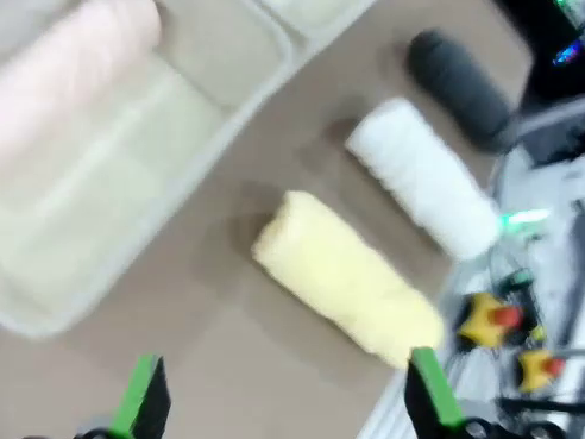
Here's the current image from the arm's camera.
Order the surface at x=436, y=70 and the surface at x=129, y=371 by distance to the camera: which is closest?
the surface at x=129, y=371
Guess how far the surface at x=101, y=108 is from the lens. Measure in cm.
36.6 cm
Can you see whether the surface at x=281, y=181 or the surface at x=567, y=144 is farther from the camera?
the surface at x=567, y=144
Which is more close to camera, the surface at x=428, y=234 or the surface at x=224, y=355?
the surface at x=224, y=355
